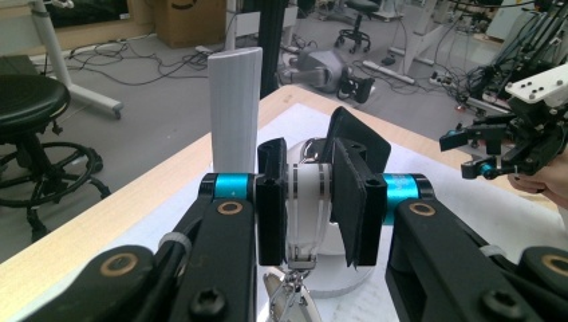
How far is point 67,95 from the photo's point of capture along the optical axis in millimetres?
884

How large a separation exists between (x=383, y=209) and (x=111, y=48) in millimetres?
2570

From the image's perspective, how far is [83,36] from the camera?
201.5cm

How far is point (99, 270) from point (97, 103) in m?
1.683

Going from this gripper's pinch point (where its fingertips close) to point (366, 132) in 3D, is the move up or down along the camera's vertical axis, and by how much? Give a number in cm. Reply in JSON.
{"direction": "up", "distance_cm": 3.6}

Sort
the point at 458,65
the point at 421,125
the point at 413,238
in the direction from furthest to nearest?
the point at 458,65, the point at 421,125, the point at 413,238

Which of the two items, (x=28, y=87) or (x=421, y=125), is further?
(x=421, y=125)

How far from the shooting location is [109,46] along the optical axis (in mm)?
2171

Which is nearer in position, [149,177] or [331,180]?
[331,180]

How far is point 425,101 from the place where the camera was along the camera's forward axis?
7.340ft

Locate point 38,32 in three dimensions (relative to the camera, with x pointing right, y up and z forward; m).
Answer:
(-1.118, 0.582, 1.317)

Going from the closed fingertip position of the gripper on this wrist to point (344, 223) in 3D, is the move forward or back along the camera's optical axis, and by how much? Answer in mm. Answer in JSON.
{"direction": "back", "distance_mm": 20}

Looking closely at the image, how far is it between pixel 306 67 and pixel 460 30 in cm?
212.2

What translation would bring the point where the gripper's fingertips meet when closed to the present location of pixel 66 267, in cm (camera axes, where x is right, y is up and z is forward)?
(-23.2, -10.3, 18.2)

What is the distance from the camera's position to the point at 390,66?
2.641 metres

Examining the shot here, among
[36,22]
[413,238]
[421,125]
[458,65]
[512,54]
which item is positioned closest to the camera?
[413,238]

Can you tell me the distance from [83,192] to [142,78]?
3.333 feet

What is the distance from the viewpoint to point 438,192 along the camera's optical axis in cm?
47.2

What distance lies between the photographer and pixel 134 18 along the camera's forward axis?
2.240 metres

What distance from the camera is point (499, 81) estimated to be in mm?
2449

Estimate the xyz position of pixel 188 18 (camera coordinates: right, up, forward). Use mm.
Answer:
(-719, 1079, 2194)

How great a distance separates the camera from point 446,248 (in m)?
0.059

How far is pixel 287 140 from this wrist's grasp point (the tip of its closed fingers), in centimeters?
42.9

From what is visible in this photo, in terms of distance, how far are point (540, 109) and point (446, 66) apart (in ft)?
9.730

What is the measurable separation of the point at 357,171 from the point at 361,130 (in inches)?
8.80

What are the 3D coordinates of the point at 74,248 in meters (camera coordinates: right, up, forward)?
(-0.226, -0.096, 0.312)

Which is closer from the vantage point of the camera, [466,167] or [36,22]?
[466,167]
